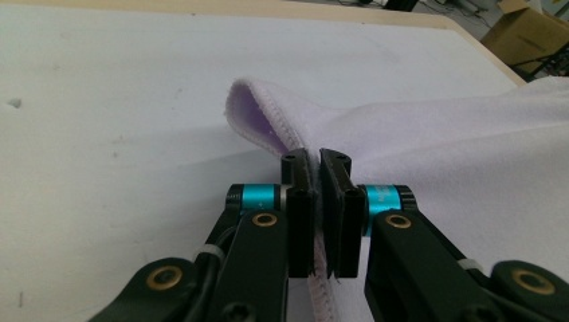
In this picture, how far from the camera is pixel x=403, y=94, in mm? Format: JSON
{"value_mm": 280}
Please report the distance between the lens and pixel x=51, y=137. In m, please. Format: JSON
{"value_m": 0.147}
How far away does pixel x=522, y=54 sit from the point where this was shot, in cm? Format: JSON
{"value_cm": 220.3}
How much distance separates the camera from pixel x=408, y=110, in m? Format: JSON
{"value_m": 0.234}
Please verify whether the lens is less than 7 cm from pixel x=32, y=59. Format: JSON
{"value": false}
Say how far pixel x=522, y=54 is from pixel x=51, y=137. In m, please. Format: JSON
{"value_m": 2.934}
